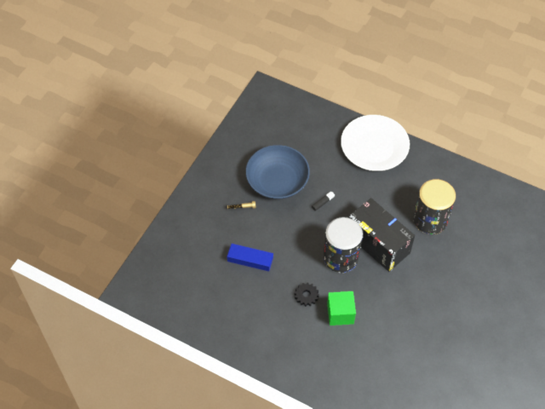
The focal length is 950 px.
### I want to know how far the plate at pixel 375,142 is from the camera. A rough figure will do. Answer in a sentence.
The camera depth at the plate at pixel 375,142 is 2.2 m.

### From the camera, how far is the gear at pixel 309,290? A rough figure will do. Answer in a sentence.
The camera sees the gear at pixel 309,290 at a depth of 2.0 m.

### Find the depth of pixel 332,321. A rough figure will do. Answer in a sentence.
The range from the camera to pixel 332,321 is 1.9 m.

